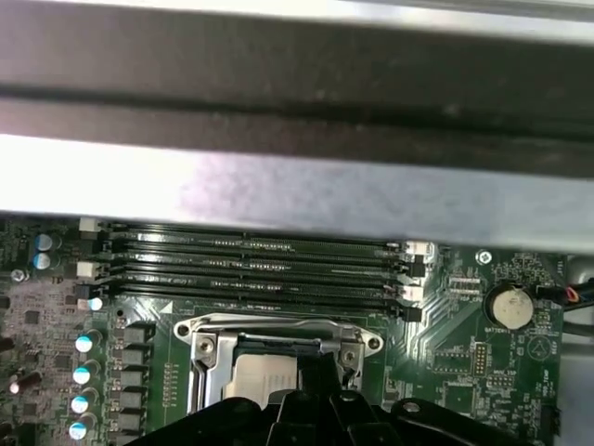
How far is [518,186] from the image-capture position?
1.26 inches

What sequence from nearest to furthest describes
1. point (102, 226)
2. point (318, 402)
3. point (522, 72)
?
point (522, 72) < point (318, 402) < point (102, 226)

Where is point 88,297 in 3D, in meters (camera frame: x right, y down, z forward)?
(-0.092, 0.031, 0.162)

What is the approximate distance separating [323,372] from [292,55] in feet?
0.41

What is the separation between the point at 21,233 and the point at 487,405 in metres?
0.25

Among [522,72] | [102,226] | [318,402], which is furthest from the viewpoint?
[102,226]

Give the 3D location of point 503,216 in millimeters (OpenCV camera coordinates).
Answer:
(18, -1, 32)

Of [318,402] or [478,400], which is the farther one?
[478,400]

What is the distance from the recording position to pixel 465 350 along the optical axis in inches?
7.21

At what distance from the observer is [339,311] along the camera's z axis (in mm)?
181

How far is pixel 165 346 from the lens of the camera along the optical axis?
18.0 centimetres

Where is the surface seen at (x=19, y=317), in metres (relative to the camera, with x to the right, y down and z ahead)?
(-0.135, 0.044, 0.179)

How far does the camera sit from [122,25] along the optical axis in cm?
3.1

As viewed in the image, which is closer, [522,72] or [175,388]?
[522,72]

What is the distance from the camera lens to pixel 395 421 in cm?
10.4

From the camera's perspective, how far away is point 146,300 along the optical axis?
0.18 meters

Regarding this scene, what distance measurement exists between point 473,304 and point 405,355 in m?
0.04

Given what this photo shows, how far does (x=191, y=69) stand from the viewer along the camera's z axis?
3.1cm

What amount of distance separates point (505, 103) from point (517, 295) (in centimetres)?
17.7

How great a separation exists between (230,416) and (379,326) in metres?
0.10

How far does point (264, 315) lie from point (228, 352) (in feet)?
0.08

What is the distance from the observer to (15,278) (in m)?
0.18

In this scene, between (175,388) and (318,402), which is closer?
(318,402)
